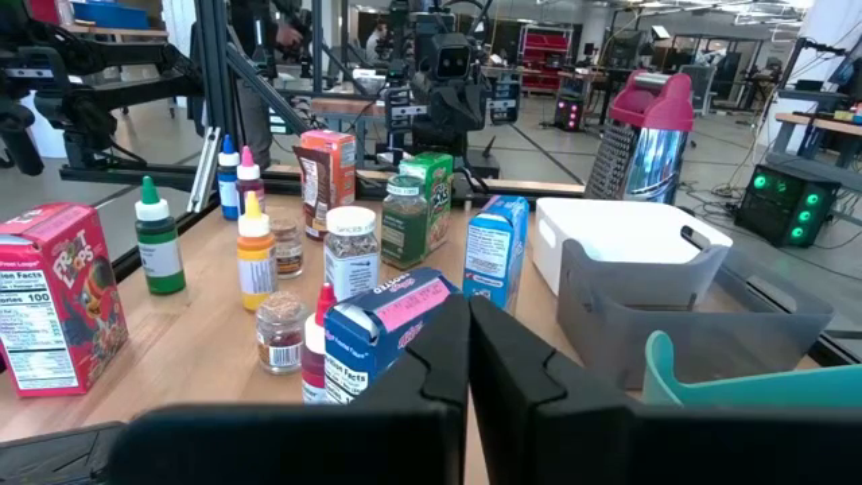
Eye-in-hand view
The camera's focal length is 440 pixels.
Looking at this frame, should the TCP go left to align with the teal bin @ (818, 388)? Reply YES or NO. NO
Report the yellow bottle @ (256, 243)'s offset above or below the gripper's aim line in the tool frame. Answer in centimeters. down: 8.9 cm
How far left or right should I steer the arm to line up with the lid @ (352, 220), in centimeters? left: 8.0 cm
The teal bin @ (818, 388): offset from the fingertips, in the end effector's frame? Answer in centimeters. right: 24.9 cm, then down: 13.9 cm, then forward: 14.3 cm
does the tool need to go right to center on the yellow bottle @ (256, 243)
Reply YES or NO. NO
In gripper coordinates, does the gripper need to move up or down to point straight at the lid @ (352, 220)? down
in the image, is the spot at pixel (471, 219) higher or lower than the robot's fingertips higher
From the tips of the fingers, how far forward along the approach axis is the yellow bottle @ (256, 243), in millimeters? 282 mm
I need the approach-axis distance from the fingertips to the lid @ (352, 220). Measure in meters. 0.275 m
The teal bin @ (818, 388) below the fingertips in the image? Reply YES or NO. YES
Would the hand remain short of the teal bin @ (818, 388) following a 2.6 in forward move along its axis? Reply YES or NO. YES
